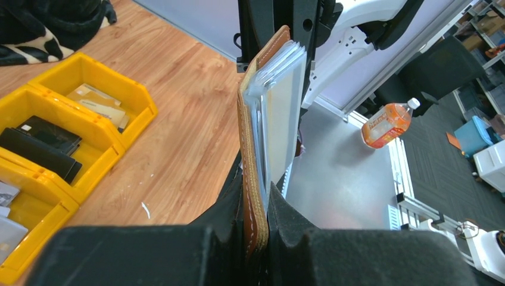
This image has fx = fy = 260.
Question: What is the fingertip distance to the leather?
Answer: 2.5 inches

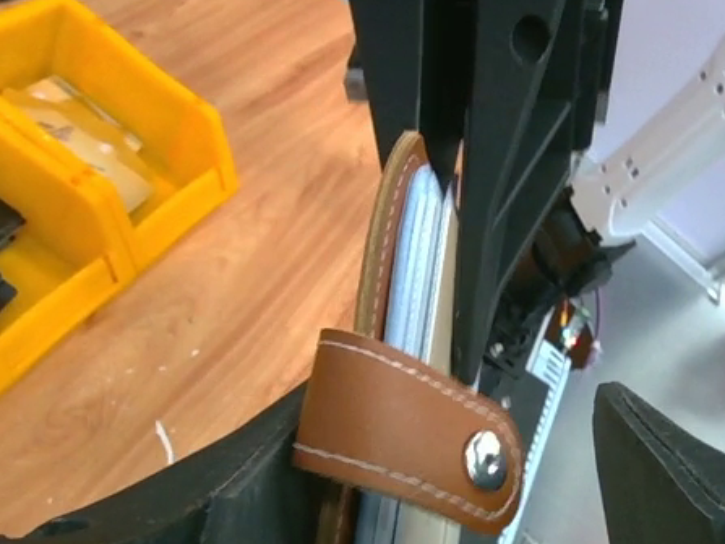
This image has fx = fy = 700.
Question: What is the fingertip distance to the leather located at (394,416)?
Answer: 1.6 inches

